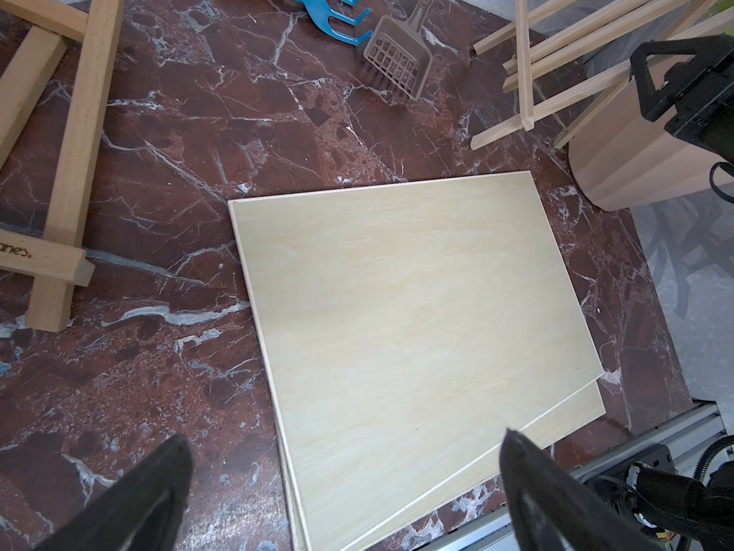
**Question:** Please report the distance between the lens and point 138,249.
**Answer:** About 24.5 centimeters from the camera.

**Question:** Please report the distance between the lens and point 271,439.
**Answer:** About 26.3 centimeters from the camera.

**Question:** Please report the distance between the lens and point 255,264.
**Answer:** About 27.6 centimeters from the camera.

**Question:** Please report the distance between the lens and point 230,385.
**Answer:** About 25.7 centimeters from the camera.

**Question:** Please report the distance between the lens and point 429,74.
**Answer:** About 46.9 centimeters from the camera.

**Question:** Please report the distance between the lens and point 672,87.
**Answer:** About 30.4 centimeters from the camera.

